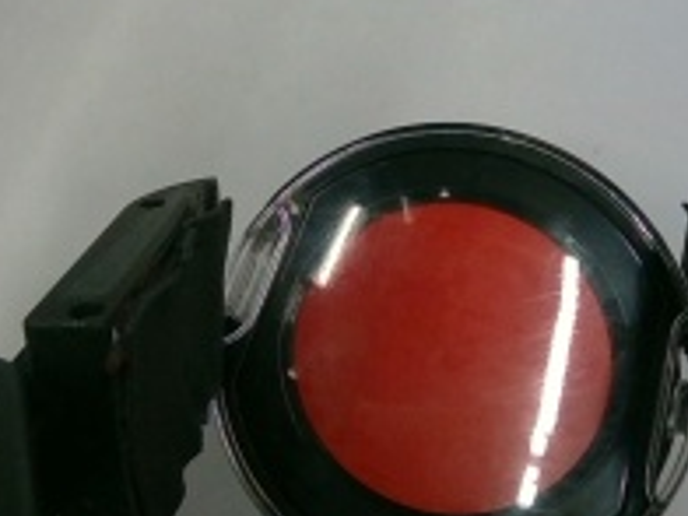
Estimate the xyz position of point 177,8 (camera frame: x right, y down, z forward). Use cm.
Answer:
(-3.6, -5.5, 16.5)

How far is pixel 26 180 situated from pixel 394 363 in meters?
0.101

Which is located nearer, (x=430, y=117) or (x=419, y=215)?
(x=419, y=215)

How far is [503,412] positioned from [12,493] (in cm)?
4.6

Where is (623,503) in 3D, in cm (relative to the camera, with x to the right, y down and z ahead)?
(2.8, 2.4, 7.5)

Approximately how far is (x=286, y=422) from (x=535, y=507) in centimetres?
2.6

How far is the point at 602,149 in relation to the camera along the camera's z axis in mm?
149

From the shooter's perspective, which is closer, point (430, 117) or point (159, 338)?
point (159, 338)

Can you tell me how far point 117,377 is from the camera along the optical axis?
0.068 meters

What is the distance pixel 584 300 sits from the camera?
0.269 feet

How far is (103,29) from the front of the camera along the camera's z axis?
0.537 ft

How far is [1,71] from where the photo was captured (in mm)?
161

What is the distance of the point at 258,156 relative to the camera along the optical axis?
15.1 centimetres

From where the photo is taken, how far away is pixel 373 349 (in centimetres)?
8.1

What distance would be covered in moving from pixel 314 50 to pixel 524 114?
46 millimetres

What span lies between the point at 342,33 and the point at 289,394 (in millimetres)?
103

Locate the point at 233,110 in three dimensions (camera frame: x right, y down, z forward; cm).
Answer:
(-2.2, -3.0, 15.5)

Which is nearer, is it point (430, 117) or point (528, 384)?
point (528, 384)

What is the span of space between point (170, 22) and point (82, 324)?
11.3cm

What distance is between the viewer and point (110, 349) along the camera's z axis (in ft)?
0.220

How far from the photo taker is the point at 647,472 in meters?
0.076
